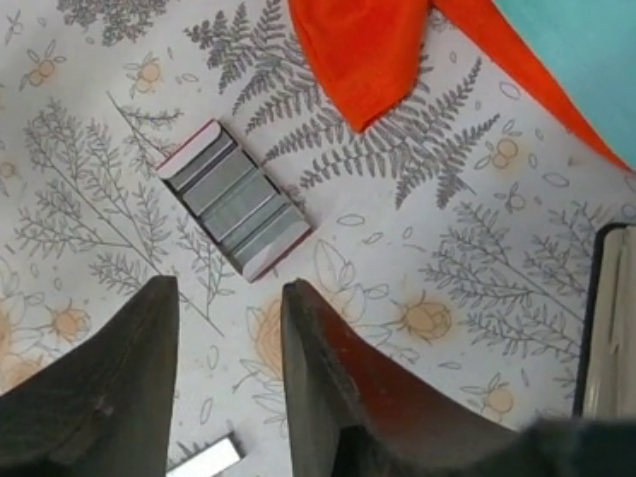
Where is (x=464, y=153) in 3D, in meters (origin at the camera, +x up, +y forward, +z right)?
(0.039, 0.341, 0.065)

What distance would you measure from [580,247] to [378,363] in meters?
0.250

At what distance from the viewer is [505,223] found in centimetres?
33.5

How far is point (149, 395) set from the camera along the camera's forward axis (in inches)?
3.99

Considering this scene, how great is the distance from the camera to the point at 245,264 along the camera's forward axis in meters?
0.342

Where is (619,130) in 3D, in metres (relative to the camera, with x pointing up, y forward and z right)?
(0.045, 0.316, 0.122)

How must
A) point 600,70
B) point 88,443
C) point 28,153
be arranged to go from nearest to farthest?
point 88,443
point 600,70
point 28,153

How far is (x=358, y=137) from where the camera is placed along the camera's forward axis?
0.349 m

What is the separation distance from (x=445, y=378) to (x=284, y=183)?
0.373 feet

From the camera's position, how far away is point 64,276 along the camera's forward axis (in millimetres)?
365

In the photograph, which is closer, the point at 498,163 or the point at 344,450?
the point at 344,450

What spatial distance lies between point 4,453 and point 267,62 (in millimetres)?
316

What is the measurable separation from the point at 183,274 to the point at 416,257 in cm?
11.0

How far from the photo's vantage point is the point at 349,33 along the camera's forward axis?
1.125 ft

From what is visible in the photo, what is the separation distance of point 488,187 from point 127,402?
0.899 ft

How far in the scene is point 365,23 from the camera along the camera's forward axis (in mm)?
340

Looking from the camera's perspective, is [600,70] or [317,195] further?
[317,195]

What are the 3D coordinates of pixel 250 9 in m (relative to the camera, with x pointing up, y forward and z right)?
(0.115, 0.366, -0.034)

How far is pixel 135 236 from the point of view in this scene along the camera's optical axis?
361mm

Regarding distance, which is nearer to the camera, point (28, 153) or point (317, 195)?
point (317, 195)

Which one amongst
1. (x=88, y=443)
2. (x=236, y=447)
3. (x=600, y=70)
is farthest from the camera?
(x=236, y=447)

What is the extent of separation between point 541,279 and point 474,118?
77 mm

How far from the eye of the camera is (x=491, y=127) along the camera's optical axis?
0.340m
